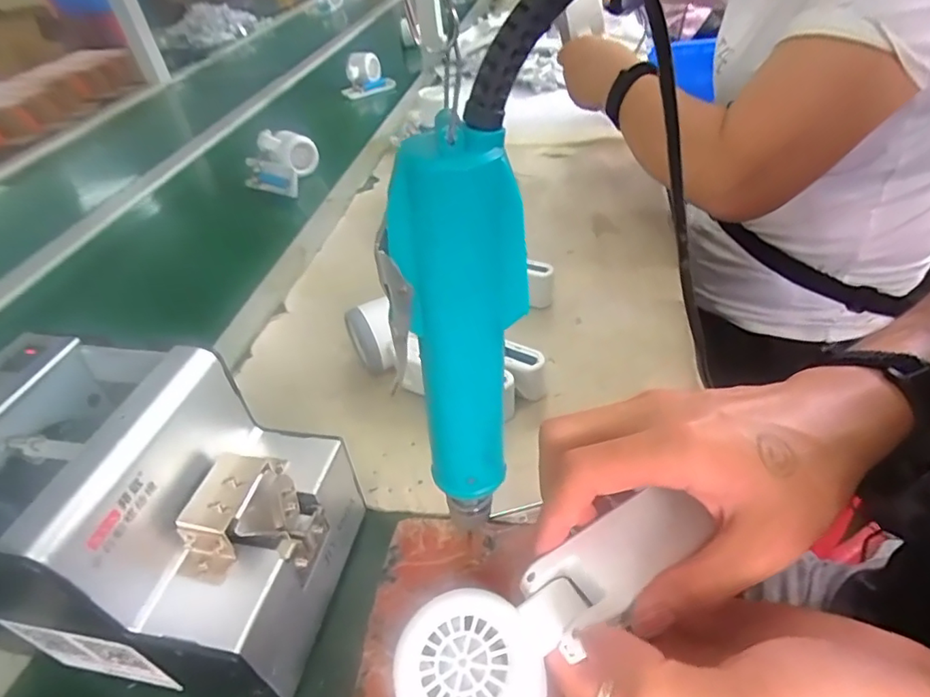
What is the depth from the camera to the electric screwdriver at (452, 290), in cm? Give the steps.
Edges: (442, 116), (468, 505)
Physical span across the line of sight ≈ 15.0 cm
Span in pixels = √((468 - 442)² + (505 - 116)²) = 390 px
Focal length ≈ 550 px
Depth = focal length · physical span / span in pixels = 550 · 15.0 / 390 = 21.2 cm
